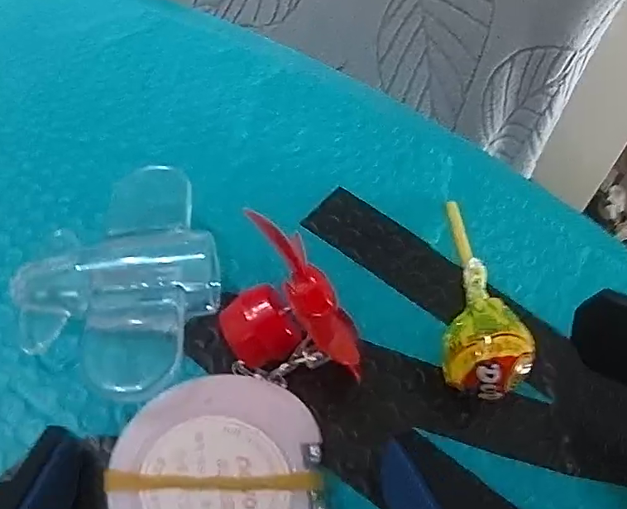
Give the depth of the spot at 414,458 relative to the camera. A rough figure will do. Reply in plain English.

The camera is 0.10 m from the spot at 414,458.

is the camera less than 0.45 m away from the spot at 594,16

yes

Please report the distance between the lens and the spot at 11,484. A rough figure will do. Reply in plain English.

0.08 m from the camera.

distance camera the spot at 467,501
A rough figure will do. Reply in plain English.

Around 0.08 m.

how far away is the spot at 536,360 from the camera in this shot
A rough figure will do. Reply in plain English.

I'd say 0.15 m.

